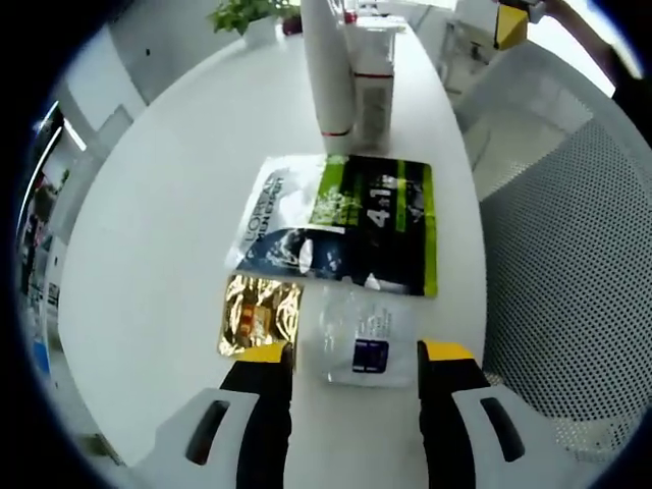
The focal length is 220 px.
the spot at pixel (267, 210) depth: 6.7 in.
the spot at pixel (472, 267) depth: 5.6 in.
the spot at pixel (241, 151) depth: 8.1 in.
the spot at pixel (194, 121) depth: 10.4 in.
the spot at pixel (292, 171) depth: 7.3 in.
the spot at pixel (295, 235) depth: 6.2 in.
